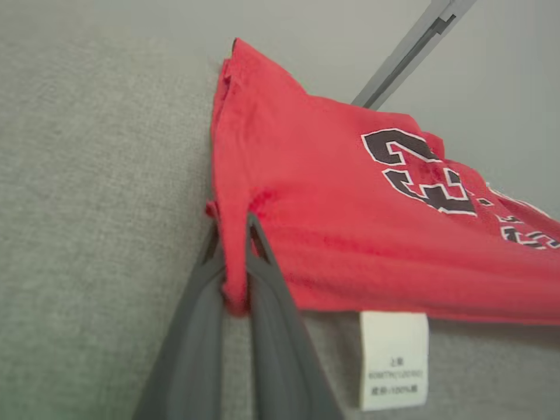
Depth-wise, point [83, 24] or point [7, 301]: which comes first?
point [7, 301]
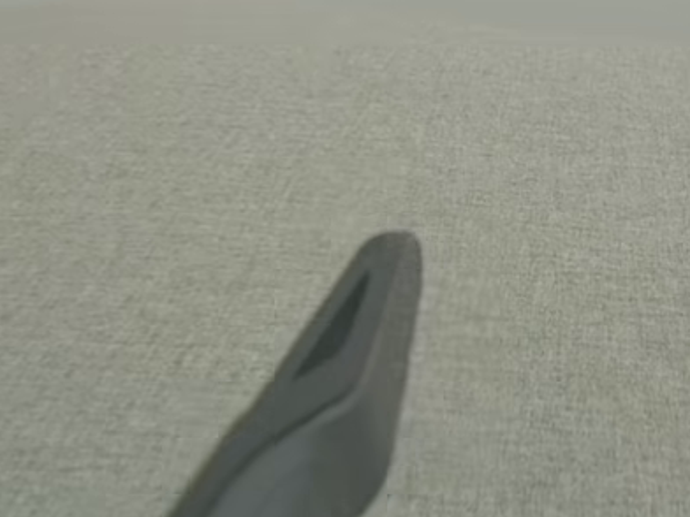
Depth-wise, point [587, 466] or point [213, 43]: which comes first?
point [587, 466]
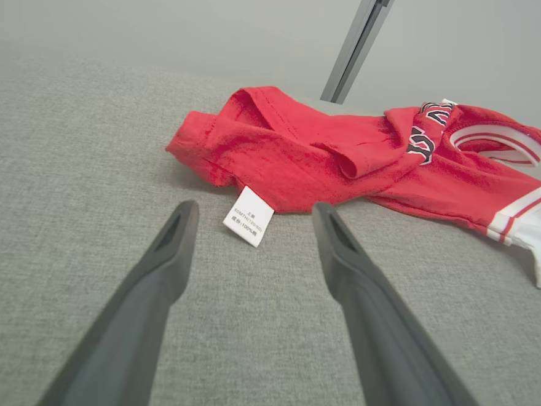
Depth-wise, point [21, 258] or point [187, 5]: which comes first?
point [21, 258]
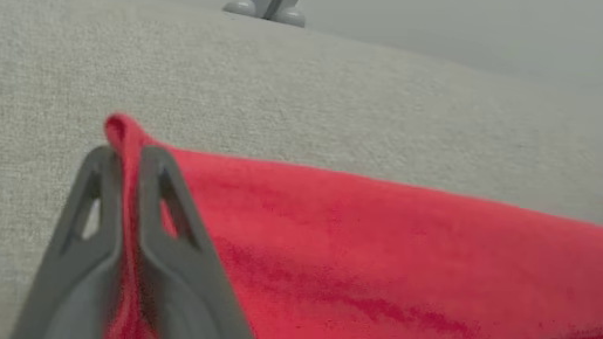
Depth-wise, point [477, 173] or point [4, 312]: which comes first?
point [4, 312]
